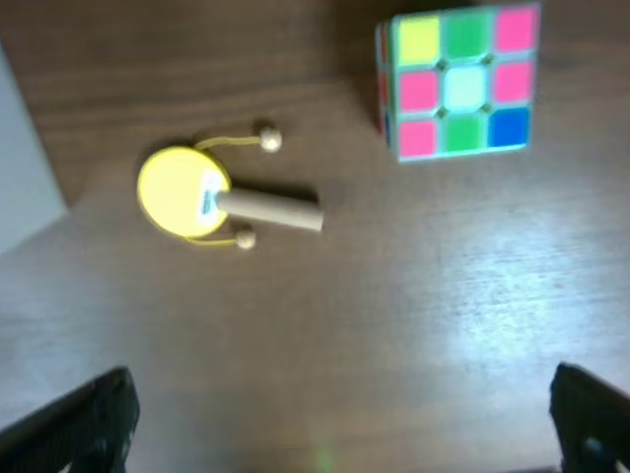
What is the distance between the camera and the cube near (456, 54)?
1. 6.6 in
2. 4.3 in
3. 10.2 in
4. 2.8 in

1

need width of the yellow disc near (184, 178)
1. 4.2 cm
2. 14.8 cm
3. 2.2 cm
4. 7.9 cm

1

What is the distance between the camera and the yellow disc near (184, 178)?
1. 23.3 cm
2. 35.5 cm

1

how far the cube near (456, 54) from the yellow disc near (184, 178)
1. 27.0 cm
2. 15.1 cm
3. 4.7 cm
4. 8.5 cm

2

